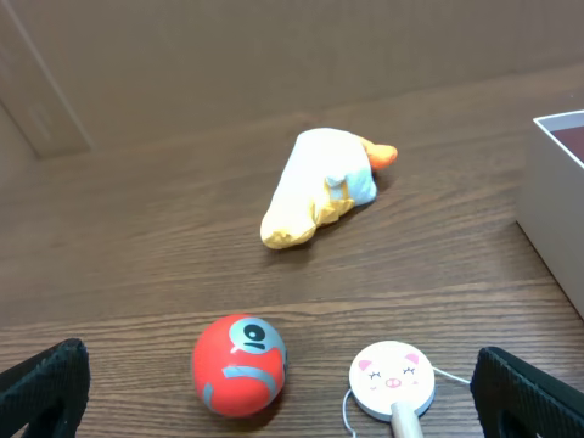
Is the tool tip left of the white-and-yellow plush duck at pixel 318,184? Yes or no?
yes
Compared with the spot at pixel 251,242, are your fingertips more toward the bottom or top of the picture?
The fingertips are nearer the bottom of the picture than the spot at pixel 251,242.
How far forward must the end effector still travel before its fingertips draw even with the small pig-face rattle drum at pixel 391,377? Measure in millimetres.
Approximately 100 millimetres.
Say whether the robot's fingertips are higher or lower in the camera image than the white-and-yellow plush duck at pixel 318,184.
In the camera image, the robot's fingertips appear lower than the white-and-yellow plush duck at pixel 318,184.
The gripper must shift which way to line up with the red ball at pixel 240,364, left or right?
Easy: left.
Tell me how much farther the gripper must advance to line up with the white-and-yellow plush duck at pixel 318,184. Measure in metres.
The white-and-yellow plush duck at pixel 318,184 is 0.254 metres ahead.
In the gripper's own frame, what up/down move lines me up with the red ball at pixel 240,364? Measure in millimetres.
In the tool frame, the vertical correction needed to align with the red ball at pixel 240,364 is 96 millimetres down.
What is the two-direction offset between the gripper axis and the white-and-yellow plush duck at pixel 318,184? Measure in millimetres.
Aligning the claw with the white-and-yellow plush duck at pixel 318,184 in the gripper's frame takes 30 millimetres to the right and 52 millimetres down.
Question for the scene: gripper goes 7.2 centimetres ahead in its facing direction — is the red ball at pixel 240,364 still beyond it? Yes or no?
yes
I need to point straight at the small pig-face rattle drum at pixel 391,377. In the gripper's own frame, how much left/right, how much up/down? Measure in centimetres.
In the end effector's frame, pointing the fingers straight at the small pig-face rattle drum at pixel 391,377 calls for a shift of 6.5 centimetres to the right and 11.7 centimetres down.
